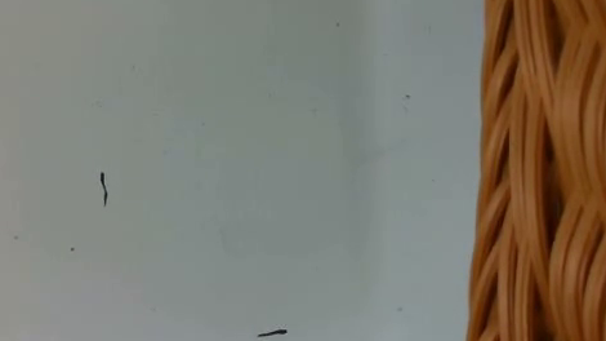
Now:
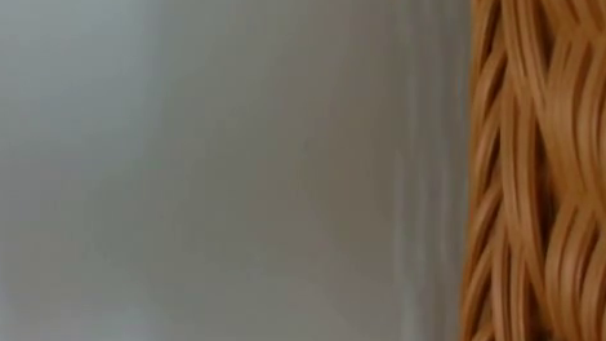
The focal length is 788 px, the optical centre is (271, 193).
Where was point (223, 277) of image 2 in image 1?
[43, 9]
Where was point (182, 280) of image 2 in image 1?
[21, 7]
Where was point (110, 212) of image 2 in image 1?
out of view
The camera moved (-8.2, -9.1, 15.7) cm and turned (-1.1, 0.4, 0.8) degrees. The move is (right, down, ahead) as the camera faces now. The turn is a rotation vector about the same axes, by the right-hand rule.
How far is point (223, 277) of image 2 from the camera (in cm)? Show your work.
Same point in image 1: (43, 9)
Lens distortion: small
With the camera's turn undone = (43, 9) rotated by (1.1, -0.4, -0.8) degrees = (33, -4)
Shift in y = -4 - 277 = -281 px
Pixels from centre = -4 - 193 = -197 px
Depth = (focal length * move down - pixels from centre * move ahead) / shift = (788 * (-9.1) - (-197) * 15.7) / (-281) = (-7170.8 - (-3092.9)) / (-281) = -4077.9 / (-281) = 14.5 cm
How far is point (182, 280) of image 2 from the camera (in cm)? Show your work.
Same point in image 1: (21, 7)
Lens distortion: small
With the camera's turn undone = (21, 7) rotated by (1.1, -0.4, -0.8) degrees = (11, -6)
Shift in y = -6 - 280 = -286 px
Pixels from centre = -6 - 193 = -199 px
Depth = (focal length * move down - pixels from centre * move ahead) / shift = (788 * (-9.1) - (-199) * 15.7) / (-286) = (-7170.8 - (-3124.3)) / (-286) = -4046.5 / (-286) = 14.1 cm
